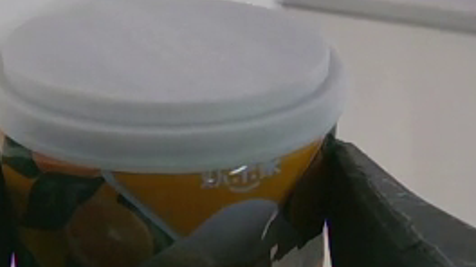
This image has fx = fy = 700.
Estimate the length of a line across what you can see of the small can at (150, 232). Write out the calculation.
Actual size ≈ 5.5 cm
Edge pixels: (17, 232), (321, 232)
Size in pixels = 321 - 17 = 304 px
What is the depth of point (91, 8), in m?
0.151
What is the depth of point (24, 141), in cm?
11.3
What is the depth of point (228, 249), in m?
0.116
